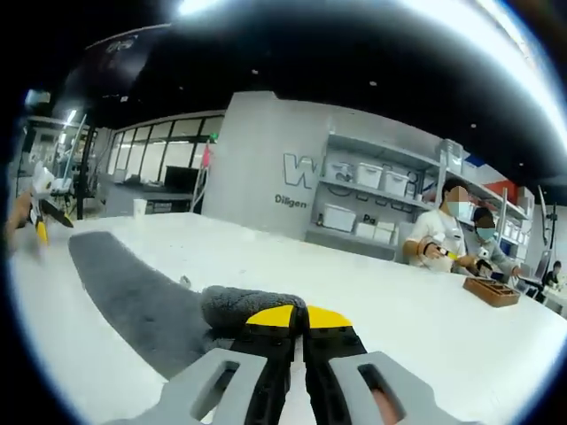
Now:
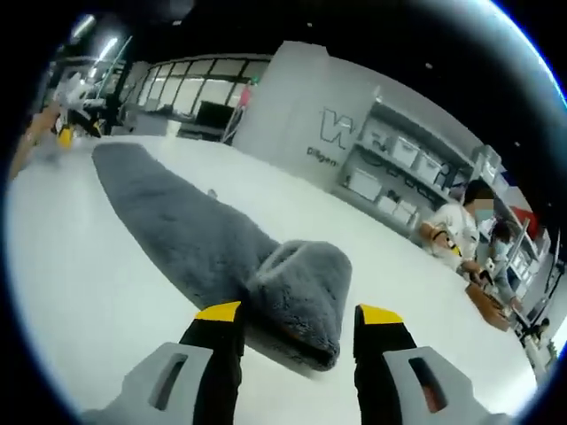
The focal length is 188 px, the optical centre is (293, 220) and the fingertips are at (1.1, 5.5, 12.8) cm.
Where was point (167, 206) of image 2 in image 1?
[145, 306]
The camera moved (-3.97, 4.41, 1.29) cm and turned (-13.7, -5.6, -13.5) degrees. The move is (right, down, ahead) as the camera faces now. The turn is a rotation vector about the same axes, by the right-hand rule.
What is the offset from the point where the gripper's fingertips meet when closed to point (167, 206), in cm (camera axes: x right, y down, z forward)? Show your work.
In image 1: (145, 306)
Lens distortion: too large to triangulate
Depth by eye ≈ 21.8 cm
Right of the camera ≈ -17.4 cm
Down from the camera ≈ -2.0 cm
From the fingertips = (right, down, depth) - fingertips = (-17.4, -2.0, 21.8) - (1.1, 5.5, 12.8) = (-18.5, -7.5, 9.0) cm
Between the fingers? no
